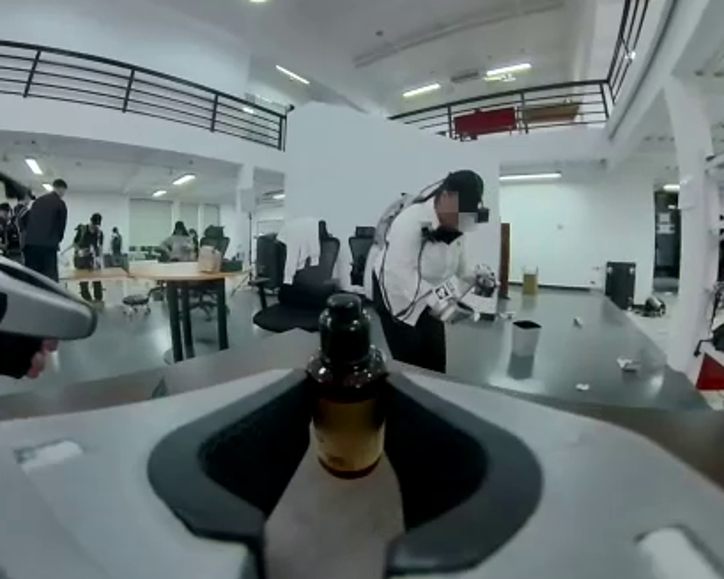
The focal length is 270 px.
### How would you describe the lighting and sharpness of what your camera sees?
The room is lit by bright overhead lights, and the wide-angle image looks distorted and somewhat soft.

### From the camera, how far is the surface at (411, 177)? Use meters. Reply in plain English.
Somewhere near 3.44 meters.

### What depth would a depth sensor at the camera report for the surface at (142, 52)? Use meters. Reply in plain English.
It's about 2.42 meters away.

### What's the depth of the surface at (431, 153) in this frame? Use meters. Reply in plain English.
The depth is 3.24 meters.

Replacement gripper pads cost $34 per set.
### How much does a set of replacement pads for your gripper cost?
$34 per set

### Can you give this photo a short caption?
Gripper holding a bottle in a busy workspace

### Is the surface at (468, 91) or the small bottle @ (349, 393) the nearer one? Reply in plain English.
Closer: the small bottle @ (349, 393)

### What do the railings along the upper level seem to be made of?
Dark painted metal

